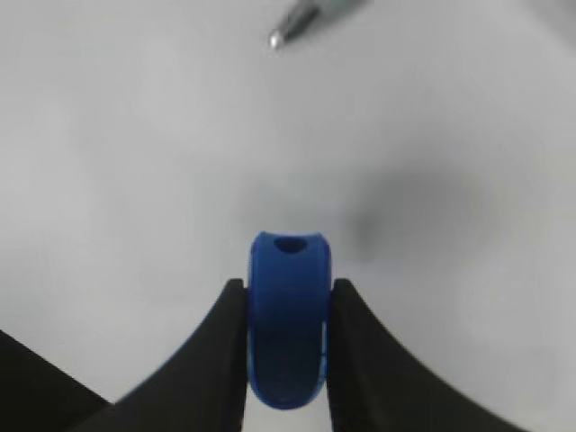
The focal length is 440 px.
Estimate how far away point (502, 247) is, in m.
0.149
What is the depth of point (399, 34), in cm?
12.5
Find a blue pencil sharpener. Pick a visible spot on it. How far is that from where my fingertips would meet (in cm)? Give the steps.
Where the fingertips would meet: pixel (285, 291), depth ≈ 12.1 cm
Blue pencil sharpener: pixel (285, 257), depth ≈ 10.6 cm
Forward = object depth − fingertip depth = 10.6 − 12.1 = -1.5 cm
Right of the fingertips ≈ 0.0 cm
Down from the fingertips ≈ -1.1 cm
Total distance = √(forward² + right² + down²) = √((-1.5)² + 0.0² + (-1.1)²) = 1.9 cm
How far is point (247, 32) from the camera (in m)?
0.129
